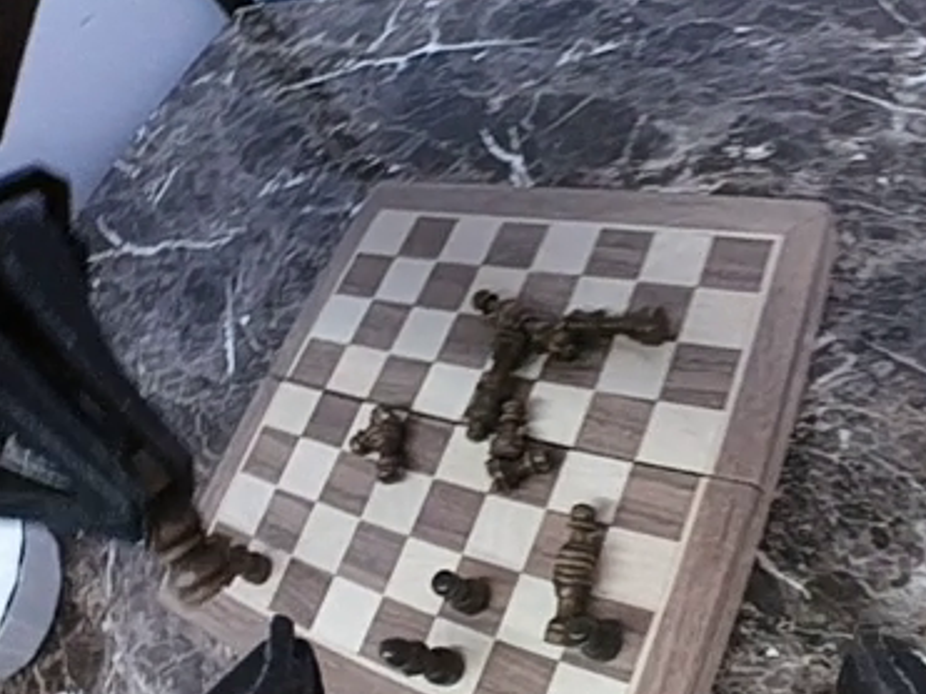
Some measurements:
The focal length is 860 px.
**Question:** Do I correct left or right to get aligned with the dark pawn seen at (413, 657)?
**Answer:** Left

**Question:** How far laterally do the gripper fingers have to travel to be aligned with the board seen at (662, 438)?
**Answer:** 3.5 cm right

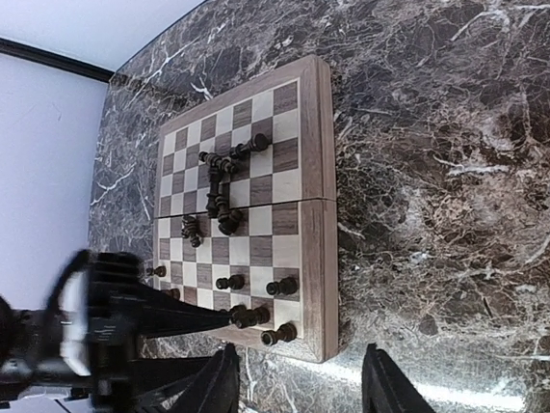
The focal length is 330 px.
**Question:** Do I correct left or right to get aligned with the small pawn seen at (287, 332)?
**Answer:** Left

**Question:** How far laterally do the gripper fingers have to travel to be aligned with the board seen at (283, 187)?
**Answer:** 1.6 cm left

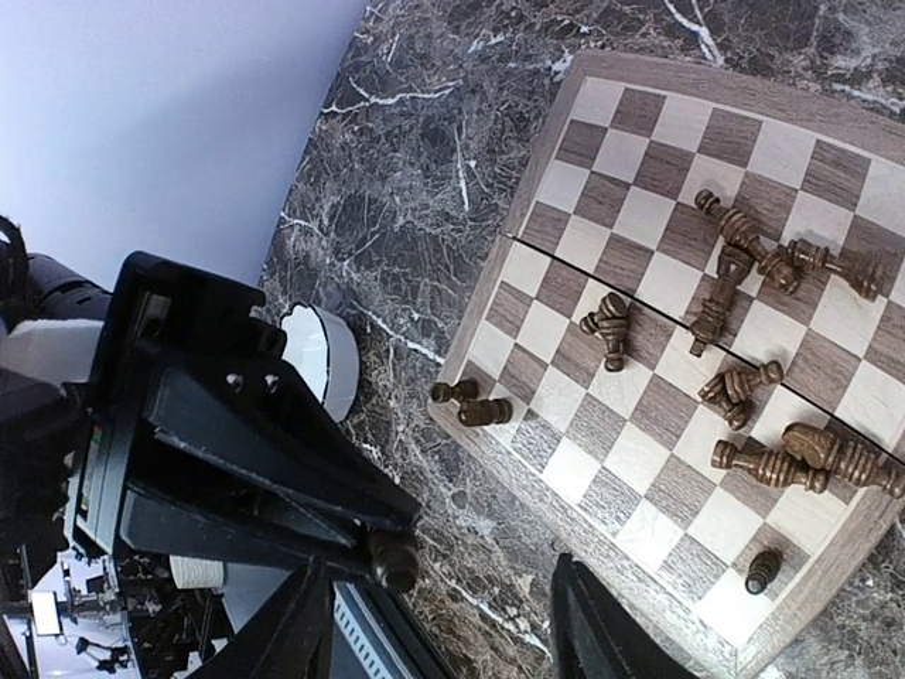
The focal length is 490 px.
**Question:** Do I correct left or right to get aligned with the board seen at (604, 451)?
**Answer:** Right

